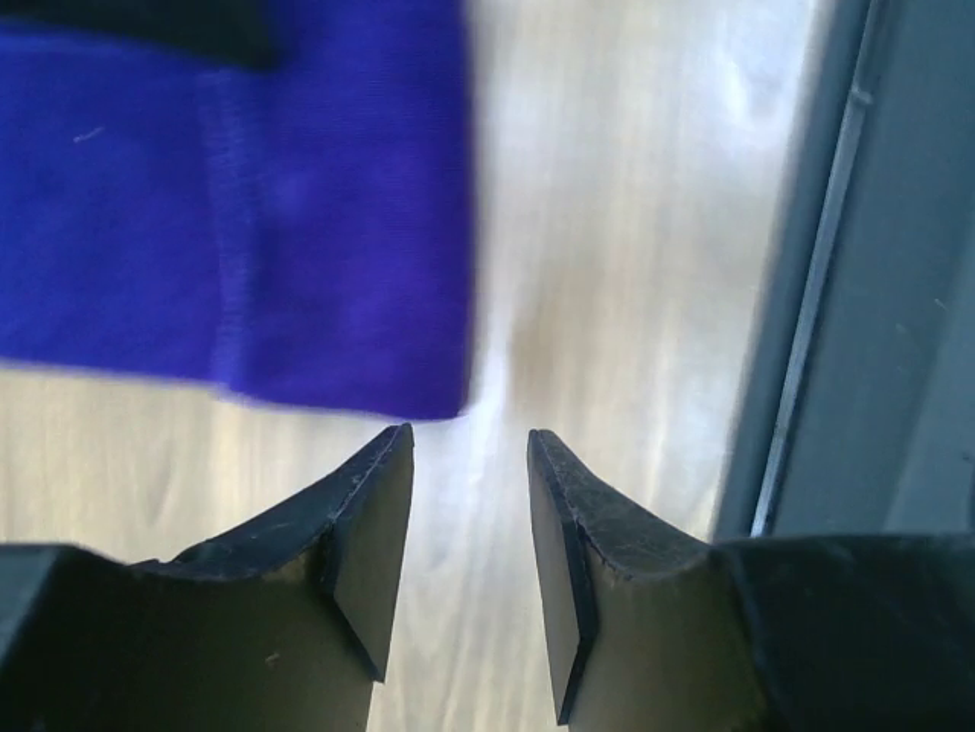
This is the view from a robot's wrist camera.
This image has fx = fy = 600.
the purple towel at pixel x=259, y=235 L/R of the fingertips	Left.
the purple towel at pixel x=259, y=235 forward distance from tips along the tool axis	10.3 centimeters.
